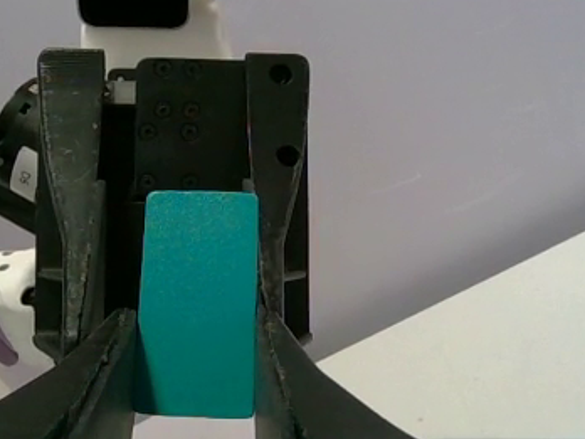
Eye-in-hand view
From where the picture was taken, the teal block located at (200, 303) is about 14.1cm away.
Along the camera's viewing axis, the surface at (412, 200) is 75.7cm out.
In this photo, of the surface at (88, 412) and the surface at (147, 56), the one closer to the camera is the surface at (88, 412).
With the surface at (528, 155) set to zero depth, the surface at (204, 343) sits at -61.1cm.
